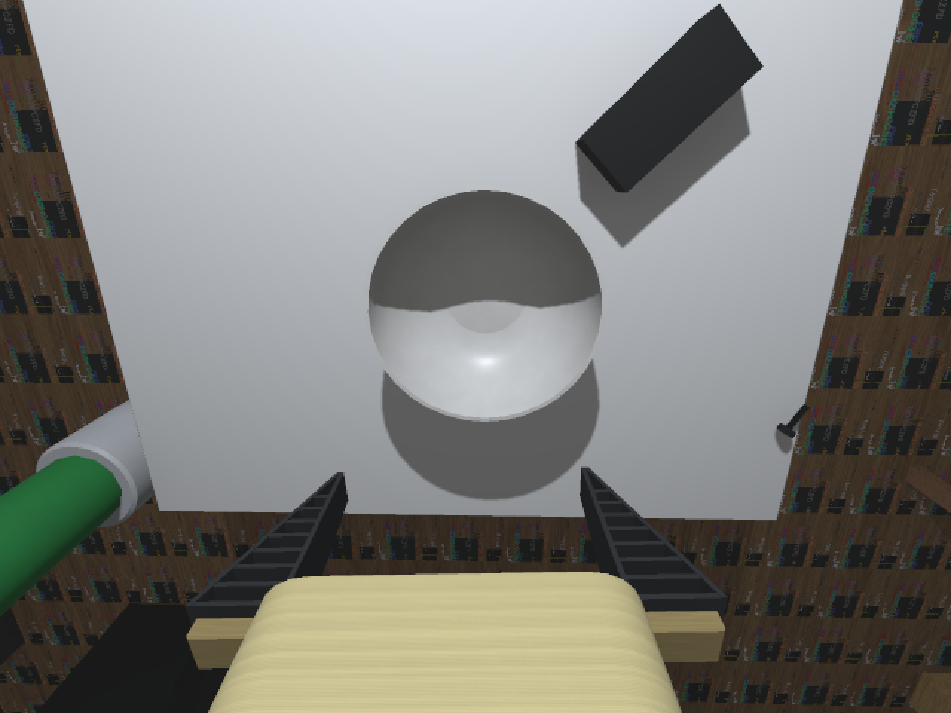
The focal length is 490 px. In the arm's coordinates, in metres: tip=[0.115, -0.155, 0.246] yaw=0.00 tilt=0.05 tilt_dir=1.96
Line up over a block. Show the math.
Block: pixel (670, 100)
Going straight down, the gripper lands at: (477, 324)
Gap right in the picture ~ 0.128 m
Gap up in the picture ~ 0.152 m
Picture right, in the arm's axes = (cos(yaw), sin(yaw)) = (cos(0.00), sin(0.00)) = (1.000, 0.000)
Picture up, in the arm's axes = (-sin(yaw), cos(yaw)) = (0.000, 1.000)
Move = gap right * picture right + gap up * picture up = 0.128 * (1.000, 0.000) + 0.152 * (0.000, 1.000) = (0.128, 0.152) m
New position = tip + move = (0.115, -0.155) + (0.128, 0.152) = (0.243, -0.003) m
Distance to move = sqrt(0.128**2 + 0.152**2) = 0.199 m
Lined up already (within 0.02 m)? 0.199 >= 0.02, so no
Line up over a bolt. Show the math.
Bolt: pixel (792, 422)
Going straight down, the gripper lands at: (477, 324)
Gap right in the picture ~ 0.259 m
Gap up in the picture ~ -0.089 m
Picture right, in the arm's axes = (cos(yaw), sin(yaw)) = (cos(0.00), sin(0.00)) = (1.000, 0.000)
Picture up, in the arm's axes = (-sin(yaw), cos(yaw)) = (0.000, 1.000)
Move = gap right * picture right + gap up * picture up = 0.259 * (1.000, 0.000) + (-0.089) * (0.000, 1.000) = (0.259, -0.089) m
New position = tip + move = (0.115, -0.155) + (0.259, -0.089) = (0.374, -0.244) m
Distance to move = sqrt(0.259**2 + (-0.089)**2) = 0.274 m
Lined up already (within 0.02 m)? 0.274 >= 0.02, so no
